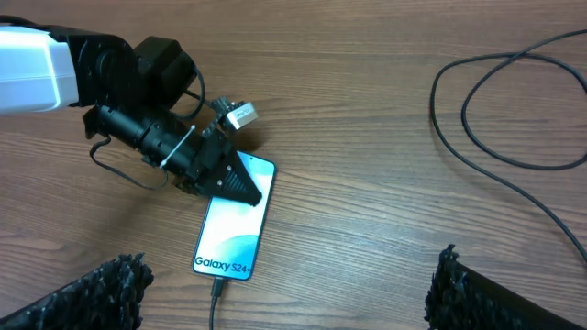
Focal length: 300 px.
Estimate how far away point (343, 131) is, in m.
0.433
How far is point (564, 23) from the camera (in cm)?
43.9
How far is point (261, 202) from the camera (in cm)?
39.5
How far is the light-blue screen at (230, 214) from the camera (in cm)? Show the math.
True size ~ 7.0 cm
Edge pixels: (209, 209), (262, 222)
Size in pixels = sqrt((262 - 209)**2 + (222 - 209)**2) = 55 px
Distance from the camera = focal length * true size / size in pixels = 300 * 7.0 / 55 = 38.2 cm
